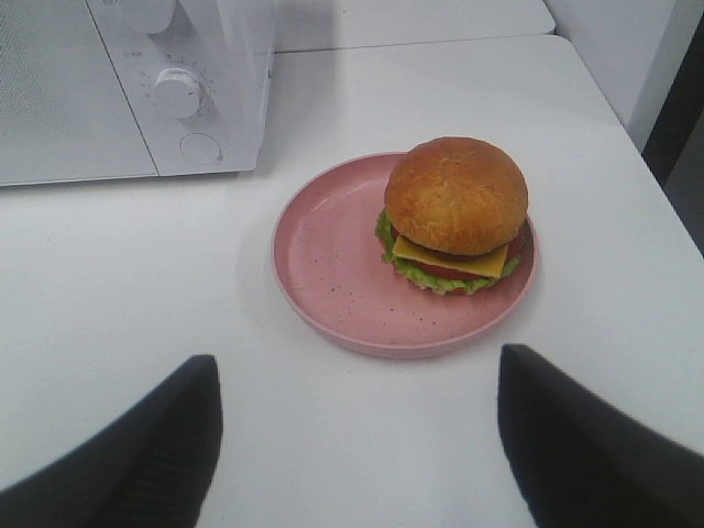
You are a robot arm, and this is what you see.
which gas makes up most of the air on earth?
nitrogen
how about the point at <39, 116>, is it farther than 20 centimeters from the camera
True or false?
True
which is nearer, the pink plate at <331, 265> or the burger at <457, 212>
The nearer to the camera, of the pink plate at <331, 265> and the burger at <457, 212>, is the burger.
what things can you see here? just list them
a burger, a pink plate, a white appliance with knobs, a white tabletop, dark gripper fingers
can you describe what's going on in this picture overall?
a burger with lettuce and cheese sits on the right side of a pink plate on a white surface. a white appliance with round knobs stands behind it at the top left. two dark gripper fingers poke in from the bottom of the view, not holding anything.
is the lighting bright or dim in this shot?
bright and fairly even
